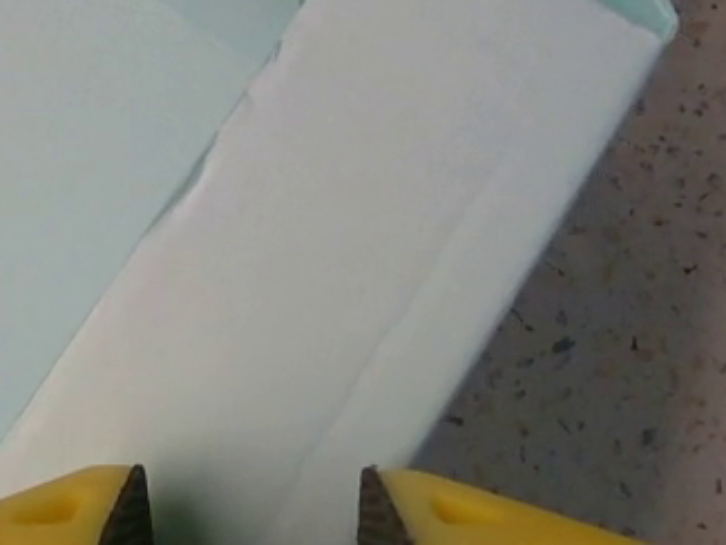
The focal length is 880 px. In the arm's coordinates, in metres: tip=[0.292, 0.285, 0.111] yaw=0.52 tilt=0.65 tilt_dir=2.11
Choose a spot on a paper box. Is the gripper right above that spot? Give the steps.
Paper box: pixel (99, 166)
Where the gripper would land: (253, 510)
Error right in the picture ≈ -0.035 m
Error up in the picture ≈ 0.059 m
Picture right, in the arm's axes = (cos(yaw), sin(yaw)) = (cos(0.52), sin(0.52)) = (0.868, 0.497)
Picture up, in the arm's axes = (-sin(yaw), cos(yaw)) = (-0.497, 0.868)
Move = error right * picture right + error up * picture up = -0.035 * (0.868, 0.497) + 0.059 * (-0.497, 0.868) = (-0.060, 0.034) m
New position = tip + move = (0.292, 0.285) + (-0.060, 0.034) = (0.232, 0.319) m
Length of the move = sqrt((-0.060)^2 + 0.034^2) = 0.069 m
Lined up (within 0.02 m)? 0.069 >= 0.02, so no
